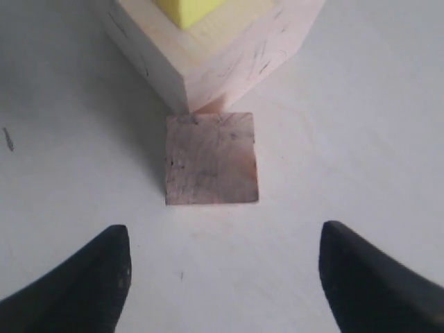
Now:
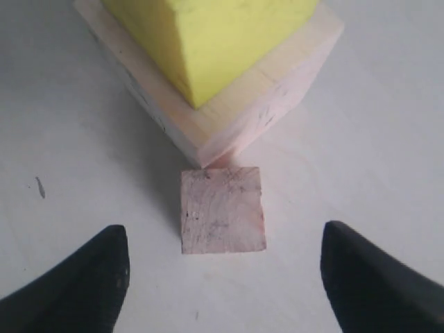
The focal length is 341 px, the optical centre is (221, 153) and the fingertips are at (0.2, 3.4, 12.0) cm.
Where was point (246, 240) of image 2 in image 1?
[237, 190]
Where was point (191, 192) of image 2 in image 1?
[177, 139]
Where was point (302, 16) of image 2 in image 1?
out of view
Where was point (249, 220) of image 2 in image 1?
[240, 169]
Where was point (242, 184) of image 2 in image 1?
[234, 130]
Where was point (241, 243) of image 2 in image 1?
[232, 193]
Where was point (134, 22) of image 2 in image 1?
out of view
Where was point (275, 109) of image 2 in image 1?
[271, 52]
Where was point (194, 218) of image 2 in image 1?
[180, 166]
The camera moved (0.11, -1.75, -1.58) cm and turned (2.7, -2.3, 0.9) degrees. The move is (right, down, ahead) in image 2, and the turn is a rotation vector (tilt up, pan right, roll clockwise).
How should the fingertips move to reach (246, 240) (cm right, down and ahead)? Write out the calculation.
Match in image 1: (237, 190)
Lens distortion: small
Without the rotation = (237, 190) rotated by (-2.7, 2.3, -0.9) degrees = (252, 206)
Parallax in y = 206 - 240 = -34 px
Pixels from centre = 206 - 153 = 53 px
Depth = (focal length · move down - pixels from centre · move ahead) / parallax = (341 · (-1.75) - 53 · (-1.58)) / (-34) = (-596.75 - (-83.74)) / (-34) = -513.01 / (-34) = 15.1 cm
Right of the camera = (x - centre x) · depth / focal length = (246 - 221) · 15.1 / 341 = 1.1 cm
Down from the camera = (y - centre y) · depth / focal length = (240 - 153) · 15.1 / 341 = 3.9 cm
From the fingertips = (right, down, depth) - fingertips = (1.1, 3.9, 15.1) - (0.2, 3.4, 12.0) = (0.9, 0.5, 3.1) cm
Is that point where the fingertips would close? no
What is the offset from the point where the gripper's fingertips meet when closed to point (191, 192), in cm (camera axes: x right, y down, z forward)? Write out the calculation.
Match in image 1: (177, 139)
Lens distortion: small
Without the rotation = (177, 139) rotated by (-2.7, 2.3, -0.9) degrees = (191, 156)
Parallax in y = 156 - 192 = -36 px
Pixels from centre = 156 - 153 = 3 px
Depth = (focal length · move down - pixels from centre · move ahead) / parallax = (341 · (-1.75) - 3 · (-1.58)) / (-36) = (-596.75 - (-4.74)) / (-36) = -592.01 / (-36) = 16.4 cm
Right of the camera = (x - centre x) · depth / focal length = (191 - 221) · 16.4 / 341 = -1.4 cm
Down from the camera = (y - centre y) · depth / focal length = (192 - 153) · 16.4 / 341 = 1.9 cm
From the fingertips = (right, down, depth) - fingertips = (-1.4, 1.9, 16.4) - (0.2, 3.4, 12.0) = (-1.6, -1.5, 4.4) cm
Is that point where the fingertips would close? no
